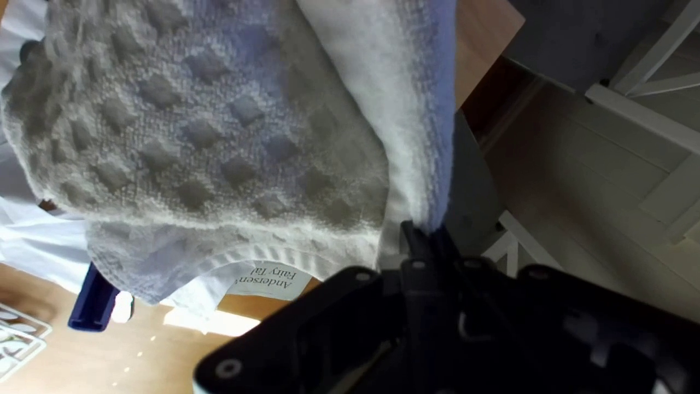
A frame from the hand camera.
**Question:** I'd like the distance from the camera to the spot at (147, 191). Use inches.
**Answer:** 6.5 inches

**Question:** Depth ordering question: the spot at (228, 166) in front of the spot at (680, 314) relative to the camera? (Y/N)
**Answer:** Y

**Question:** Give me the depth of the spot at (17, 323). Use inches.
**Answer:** 17.9 inches

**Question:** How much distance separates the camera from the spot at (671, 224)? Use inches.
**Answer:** 34.4 inches

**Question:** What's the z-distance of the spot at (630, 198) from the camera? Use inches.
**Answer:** 37.6 inches

